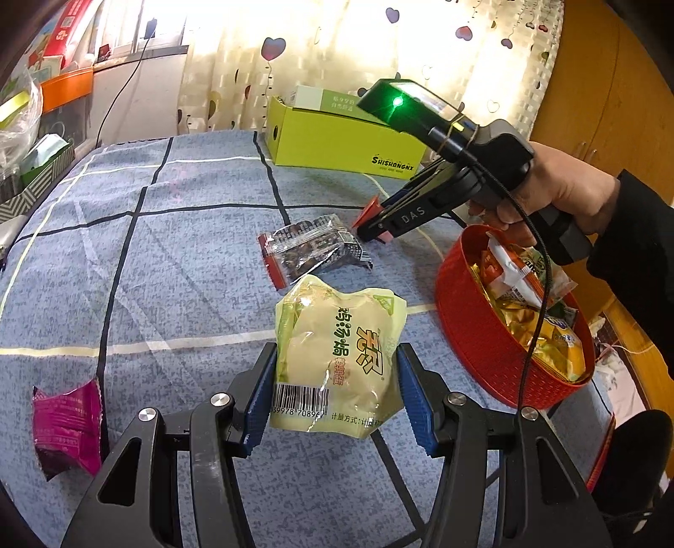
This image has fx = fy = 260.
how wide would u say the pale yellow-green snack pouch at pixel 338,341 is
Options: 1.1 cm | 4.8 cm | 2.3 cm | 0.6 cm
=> 4.8 cm
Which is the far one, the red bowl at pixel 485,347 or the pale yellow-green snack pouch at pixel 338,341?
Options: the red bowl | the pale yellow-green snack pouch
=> the red bowl
